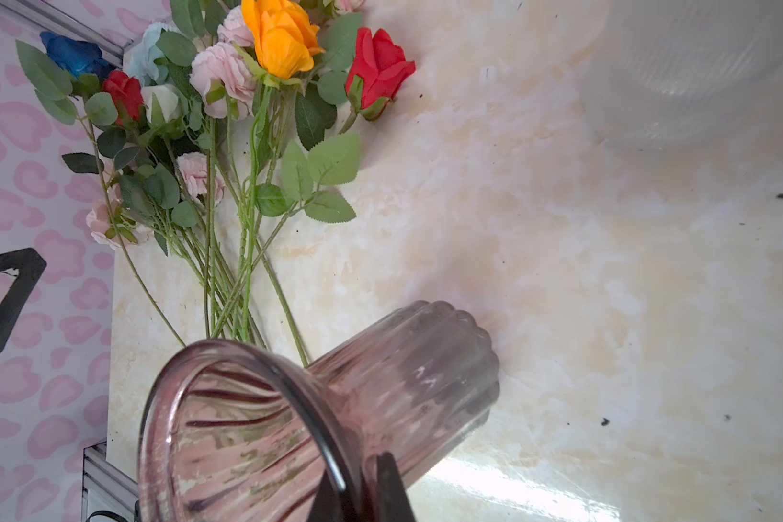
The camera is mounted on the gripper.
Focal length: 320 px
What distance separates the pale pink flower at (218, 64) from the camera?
340 mm

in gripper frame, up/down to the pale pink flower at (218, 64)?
133 mm up

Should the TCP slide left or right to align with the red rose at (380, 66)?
right

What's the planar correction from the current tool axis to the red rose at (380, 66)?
24 mm right, 122 mm up

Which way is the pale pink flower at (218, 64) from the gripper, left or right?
left

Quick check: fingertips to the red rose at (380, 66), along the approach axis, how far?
254 mm

